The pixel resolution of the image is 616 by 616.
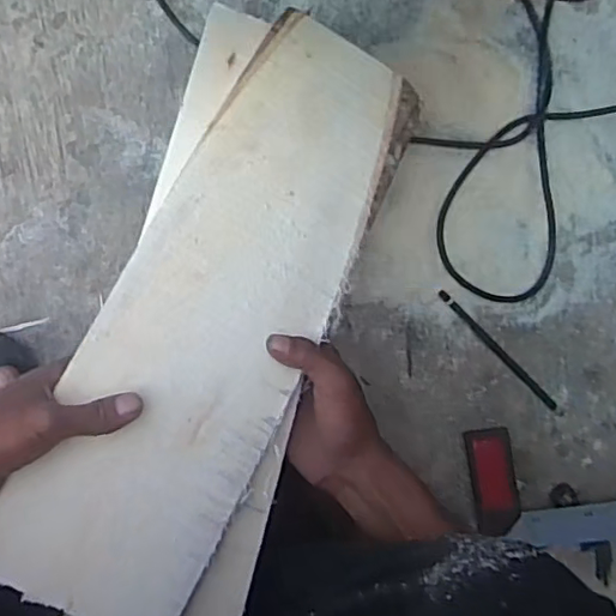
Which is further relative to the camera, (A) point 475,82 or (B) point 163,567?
(A) point 475,82

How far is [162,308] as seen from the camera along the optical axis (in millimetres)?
490

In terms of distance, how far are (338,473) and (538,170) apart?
0.346 meters

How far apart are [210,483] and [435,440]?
27.3cm

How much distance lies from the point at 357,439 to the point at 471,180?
29.0 centimetres

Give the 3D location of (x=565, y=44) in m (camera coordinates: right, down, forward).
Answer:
(0.245, -0.251, 0.656)

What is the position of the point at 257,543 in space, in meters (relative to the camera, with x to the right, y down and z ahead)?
(-0.037, 0.171, 0.508)

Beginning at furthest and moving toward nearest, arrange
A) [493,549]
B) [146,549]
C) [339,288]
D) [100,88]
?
[100,88]
[339,288]
[146,549]
[493,549]

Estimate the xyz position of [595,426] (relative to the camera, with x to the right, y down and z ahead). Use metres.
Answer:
(0.278, 0.114, 0.686)

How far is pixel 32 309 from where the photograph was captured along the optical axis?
0.647 meters

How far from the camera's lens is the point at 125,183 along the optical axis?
64.6cm

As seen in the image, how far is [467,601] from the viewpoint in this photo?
30.5cm

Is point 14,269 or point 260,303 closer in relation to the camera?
point 260,303

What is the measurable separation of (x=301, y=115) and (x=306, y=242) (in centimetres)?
10.0

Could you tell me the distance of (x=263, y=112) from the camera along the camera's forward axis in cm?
51.9

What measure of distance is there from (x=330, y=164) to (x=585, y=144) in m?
0.288

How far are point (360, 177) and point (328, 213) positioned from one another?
39 mm

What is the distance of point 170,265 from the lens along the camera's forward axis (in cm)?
49.4

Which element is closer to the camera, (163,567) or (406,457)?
(163,567)

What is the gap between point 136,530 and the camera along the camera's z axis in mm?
472

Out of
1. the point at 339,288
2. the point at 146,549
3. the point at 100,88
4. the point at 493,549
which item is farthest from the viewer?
the point at 100,88

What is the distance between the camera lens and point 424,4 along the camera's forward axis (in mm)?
635

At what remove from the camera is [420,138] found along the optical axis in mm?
651
